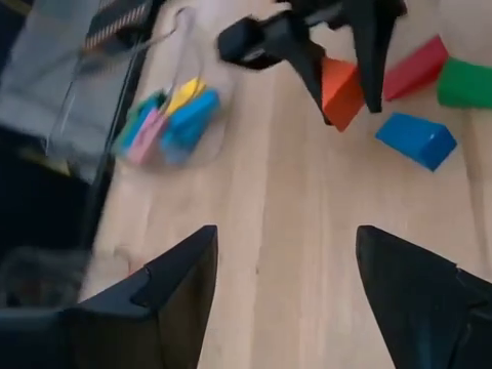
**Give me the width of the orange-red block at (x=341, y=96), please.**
~3 centimeters

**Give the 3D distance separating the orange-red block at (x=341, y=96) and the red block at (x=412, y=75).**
~10 centimeters

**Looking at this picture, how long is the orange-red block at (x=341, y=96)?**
~5 centimeters

